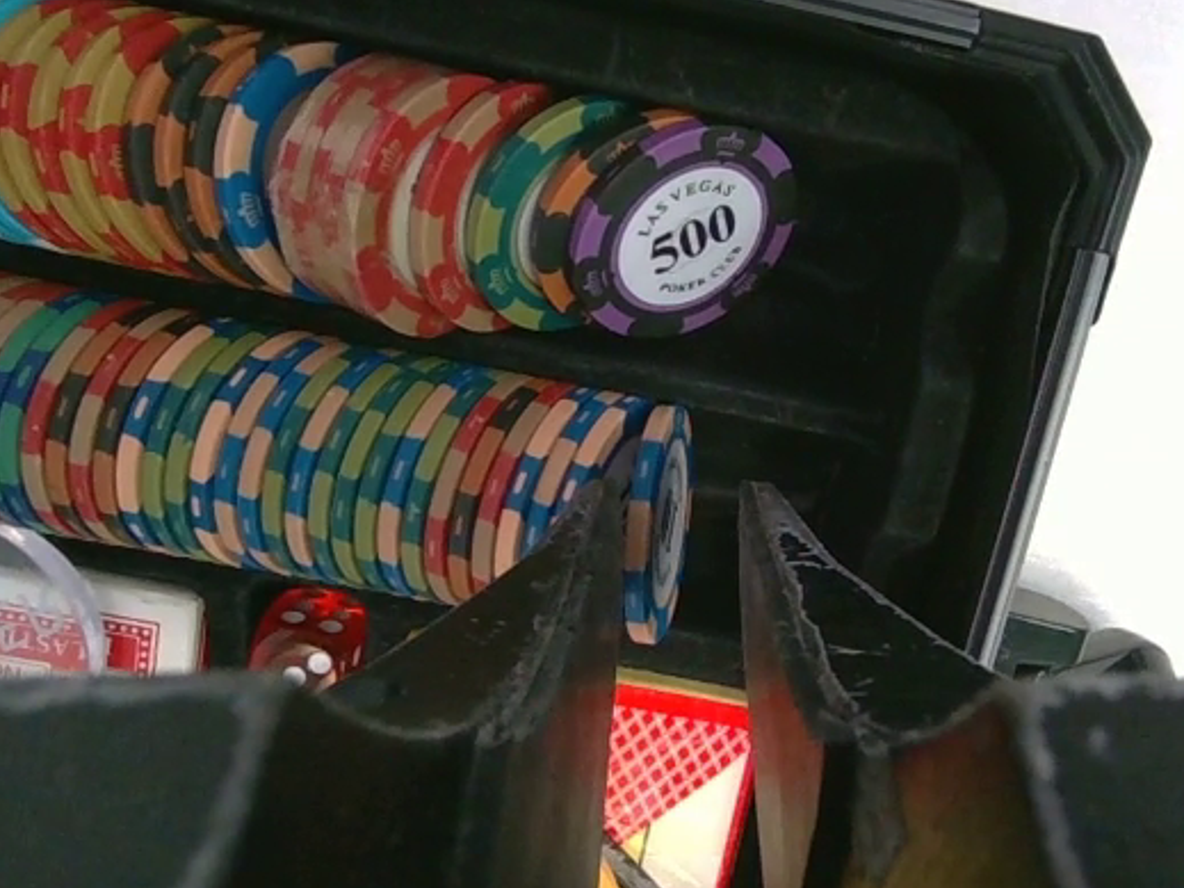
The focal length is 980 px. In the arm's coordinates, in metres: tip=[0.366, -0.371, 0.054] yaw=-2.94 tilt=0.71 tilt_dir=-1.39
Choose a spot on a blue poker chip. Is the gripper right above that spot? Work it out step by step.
Blue poker chip: at (660, 464)
Spot straight below the gripper: (679, 492)
Offset right in the picture ≈ -0.003 m
Offset up in the picture ≈ 0.005 m
Picture right, in the arm's axes = (cos(yaw), sin(yaw)) = (cos(-2.94), sin(-2.94)) = (-0.980, -0.200)
Picture up, in the arm's axes = (-sin(yaw), cos(yaw)) = (0.200, -0.980)
Move = offset right × picture right + offset up × picture up = -0.003 × (-0.980, -0.200) + 0.005 × (0.200, -0.980) = (0.004, -0.004) m
Goal = tip + move = (0.366, -0.371) + (0.004, -0.004) = (0.370, -0.375) m
Distance to move = √(0.004² + (-0.004)²) = 0.006 m
Lined up (within 0.02 m)? 0.006 < 0.02, so yes
